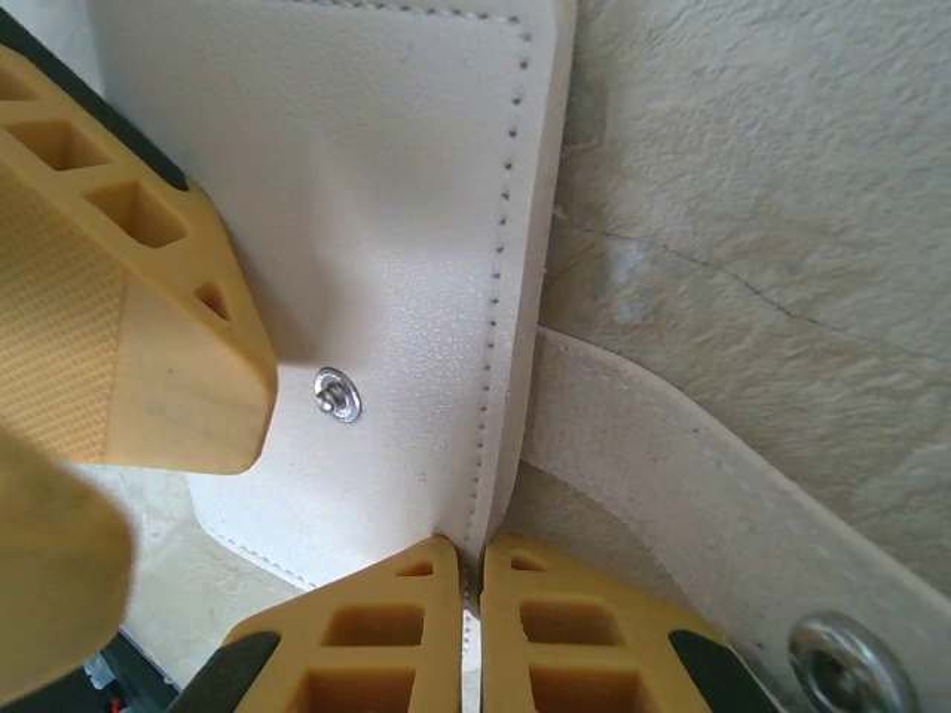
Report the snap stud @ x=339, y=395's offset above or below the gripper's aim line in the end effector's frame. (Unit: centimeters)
Up by 2.4 centimeters.
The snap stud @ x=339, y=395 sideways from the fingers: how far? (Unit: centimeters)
Left by 2.2 centimeters.
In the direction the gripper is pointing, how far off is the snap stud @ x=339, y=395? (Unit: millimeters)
13 millimeters.
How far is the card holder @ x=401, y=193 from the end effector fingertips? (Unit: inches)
2.3 inches.
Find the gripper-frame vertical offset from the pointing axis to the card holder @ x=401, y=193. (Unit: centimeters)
Up by 5.7 centimeters.
